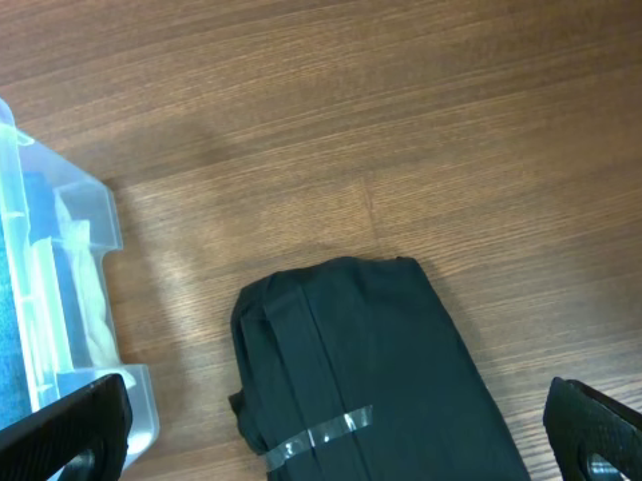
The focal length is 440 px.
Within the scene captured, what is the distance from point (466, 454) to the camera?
0.995 ft

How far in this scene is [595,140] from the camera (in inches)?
14.03

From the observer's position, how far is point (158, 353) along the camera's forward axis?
1.226 ft

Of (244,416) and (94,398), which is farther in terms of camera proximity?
(244,416)

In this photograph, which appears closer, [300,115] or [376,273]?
[376,273]

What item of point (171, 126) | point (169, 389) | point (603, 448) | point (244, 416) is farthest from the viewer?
point (171, 126)

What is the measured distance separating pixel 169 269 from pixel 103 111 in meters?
0.164

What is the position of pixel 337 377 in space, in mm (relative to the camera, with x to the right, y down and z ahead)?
(12, 97, 308)

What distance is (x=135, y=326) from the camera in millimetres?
380

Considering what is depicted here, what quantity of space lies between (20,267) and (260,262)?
0.169 meters

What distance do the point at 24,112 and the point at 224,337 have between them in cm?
28.8

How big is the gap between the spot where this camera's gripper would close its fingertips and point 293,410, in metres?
0.231

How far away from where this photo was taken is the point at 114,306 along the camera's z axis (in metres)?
0.384

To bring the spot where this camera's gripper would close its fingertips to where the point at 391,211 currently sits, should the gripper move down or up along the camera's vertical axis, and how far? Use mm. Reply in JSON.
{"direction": "up", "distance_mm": 59}

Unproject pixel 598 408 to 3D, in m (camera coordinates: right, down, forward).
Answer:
(0.050, 0.030, 0.075)

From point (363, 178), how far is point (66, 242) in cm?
23.3

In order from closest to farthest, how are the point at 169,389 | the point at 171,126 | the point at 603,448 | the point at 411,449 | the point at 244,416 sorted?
the point at 603,448
the point at 411,449
the point at 244,416
the point at 169,389
the point at 171,126

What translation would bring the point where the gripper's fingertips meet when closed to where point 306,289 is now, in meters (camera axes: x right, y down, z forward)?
(-0.015, 0.001, 0.222)

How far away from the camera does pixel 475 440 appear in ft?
1.001

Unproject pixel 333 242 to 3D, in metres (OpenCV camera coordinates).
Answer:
(0.011, 0.002, 0.370)

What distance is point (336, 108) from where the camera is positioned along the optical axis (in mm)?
388

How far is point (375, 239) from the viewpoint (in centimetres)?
36.6

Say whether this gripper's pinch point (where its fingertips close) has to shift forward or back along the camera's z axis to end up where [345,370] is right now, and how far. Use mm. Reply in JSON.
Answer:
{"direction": "forward", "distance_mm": 215}

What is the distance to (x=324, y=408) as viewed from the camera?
1.000ft

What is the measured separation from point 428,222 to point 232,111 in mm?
203

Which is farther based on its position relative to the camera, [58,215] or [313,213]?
[313,213]

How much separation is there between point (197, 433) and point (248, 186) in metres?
0.211
